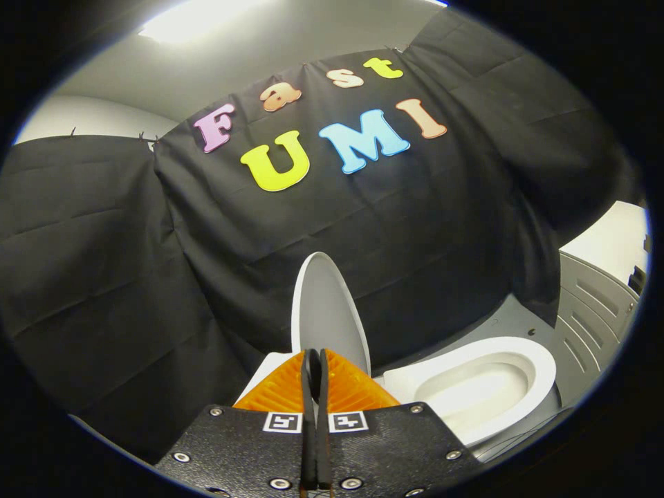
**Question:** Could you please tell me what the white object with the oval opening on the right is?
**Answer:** A toilet

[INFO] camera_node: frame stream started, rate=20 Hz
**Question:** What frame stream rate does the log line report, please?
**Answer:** 20 Hz

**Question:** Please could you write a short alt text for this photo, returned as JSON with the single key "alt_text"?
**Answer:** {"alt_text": "Fisheye view of a gripper in front of a white toilet, with colourful letters on a black curtain behind it."}

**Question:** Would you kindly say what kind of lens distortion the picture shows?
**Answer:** Wide-angle fisheye distortion

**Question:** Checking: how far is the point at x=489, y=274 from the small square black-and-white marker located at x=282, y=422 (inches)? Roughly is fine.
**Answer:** ~51 inches

